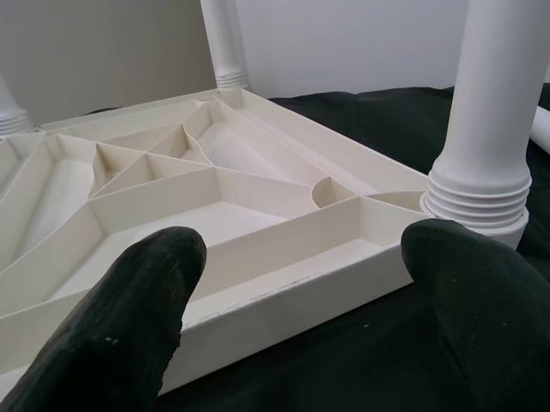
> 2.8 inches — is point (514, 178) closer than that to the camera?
No
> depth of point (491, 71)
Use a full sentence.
Point (491, 71) appears at a camera distance of 158 millimetres.
